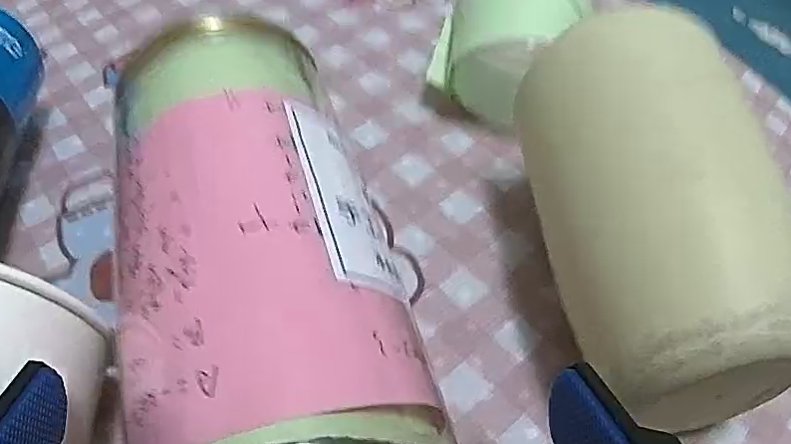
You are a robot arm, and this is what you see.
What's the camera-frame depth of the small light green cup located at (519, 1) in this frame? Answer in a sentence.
It's 20.3 centimeters away.
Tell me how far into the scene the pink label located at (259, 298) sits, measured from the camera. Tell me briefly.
Estimated at 10.8 centimeters.
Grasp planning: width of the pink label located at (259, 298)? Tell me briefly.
Around 5.8 centimeters, I'd say.
